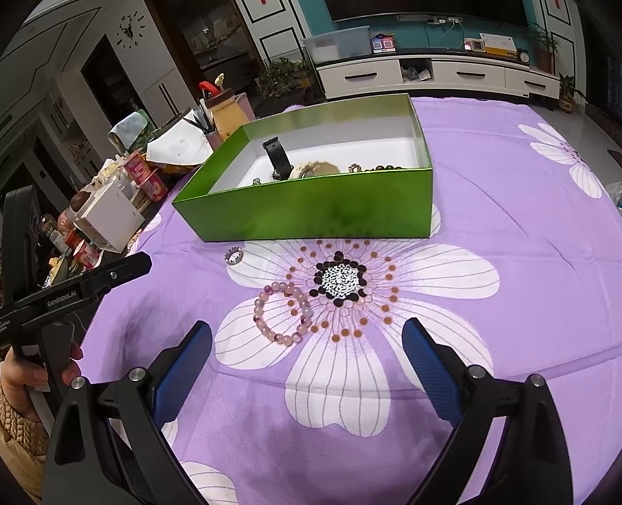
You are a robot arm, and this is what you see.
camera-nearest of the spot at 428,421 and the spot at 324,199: the spot at 428,421
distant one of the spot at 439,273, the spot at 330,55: the spot at 330,55
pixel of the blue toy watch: not visible
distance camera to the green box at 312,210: 8 inches
